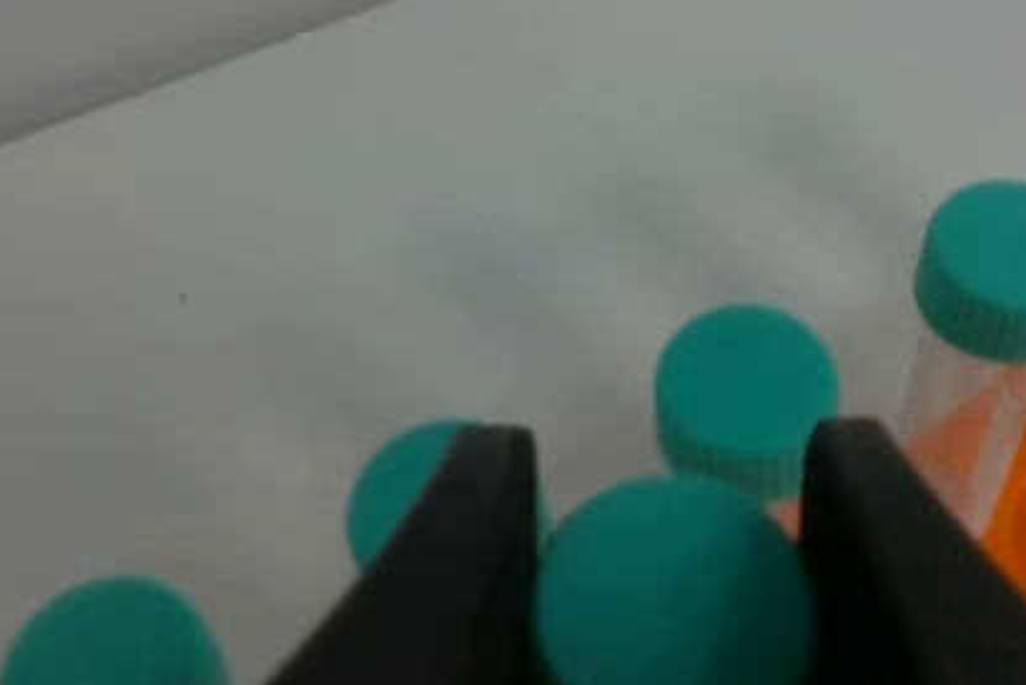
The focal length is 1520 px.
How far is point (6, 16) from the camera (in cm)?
33.2
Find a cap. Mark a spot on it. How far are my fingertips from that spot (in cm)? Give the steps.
Where the fingertips would meet: at (673, 531), depth ≈ 12.4 cm
Cap: at (676, 593), depth ≈ 11.1 cm
Ahead = object depth - fingertip depth = 11.1 - 12.4 = -1.3 cm
Right of the fingertips ≈ 0.0 cm
Down from the fingertips ≈ 0.1 cm
Distance = √(ahead² + right² + down²) = √((-1.3)² + 0.0² + 0.1²) = 1.3 cm
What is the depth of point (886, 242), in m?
0.323
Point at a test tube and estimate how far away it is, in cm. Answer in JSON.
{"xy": [1009, 259], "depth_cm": 17.7}
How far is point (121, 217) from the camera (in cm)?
32.9
